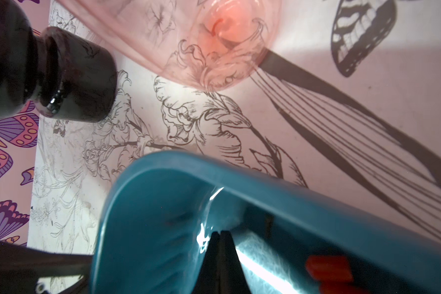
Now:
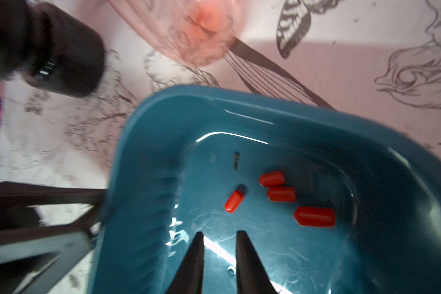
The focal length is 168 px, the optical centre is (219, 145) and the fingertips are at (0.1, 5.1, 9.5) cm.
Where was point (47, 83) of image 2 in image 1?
[59, 113]
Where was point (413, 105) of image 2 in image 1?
out of view
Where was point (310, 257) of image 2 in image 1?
out of view
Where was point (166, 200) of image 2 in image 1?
[178, 261]
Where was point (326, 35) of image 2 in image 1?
[429, 34]
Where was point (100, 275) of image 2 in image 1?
out of view
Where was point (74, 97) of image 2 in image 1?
[89, 122]
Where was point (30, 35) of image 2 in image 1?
[35, 65]
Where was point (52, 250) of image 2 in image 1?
out of view
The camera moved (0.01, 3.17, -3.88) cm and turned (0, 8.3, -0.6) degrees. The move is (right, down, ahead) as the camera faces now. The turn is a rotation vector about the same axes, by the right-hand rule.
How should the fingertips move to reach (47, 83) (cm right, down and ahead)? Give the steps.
Match in image 1: (59, 113)
Lens distortion: small
With the camera's turn undone = (59, 113) rotated by (0, -8.3, 0.6) degrees = (5, 105)
Parallax in x = 5 − 47 = -42 px
Pixels from centre = 5 − 219 = -214 px
Depth = (focal length × move right − pixels from centre × move ahead) ÷ parallax = (168 × 0.01 − (-214) × (-3.88)) ÷ (-42) = (1.68 − 830.32) ÷ (-42) = -828.64 ÷ (-42) = 19.7 cm
Right of the camera ≈ -20.3 cm
Down from the camera ≈ -6.8 cm
From the fingertips = (right, down, depth) − fingertips = (-20.3, -6.8, 19.7) − (0.1, 5.1, 9.5) = (-20.4, -11.9, 10.2) cm
Between the fingers? no
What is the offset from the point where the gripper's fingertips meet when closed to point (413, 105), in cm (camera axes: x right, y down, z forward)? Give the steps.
Match in image 1: out of view, so can't triangulate
Depth ≈ 10.1 cm
Right of the camera ≈ 11.7 cm
Down from the camera ≈ -2.2 cm
From the fingertips = (right, down, depth) − fingertips = (11.7, -2.2, 10.1) − (0.1, 5.1, 9.5) = (11.6, -7.3, 0.6) cm
Between the fingers? no
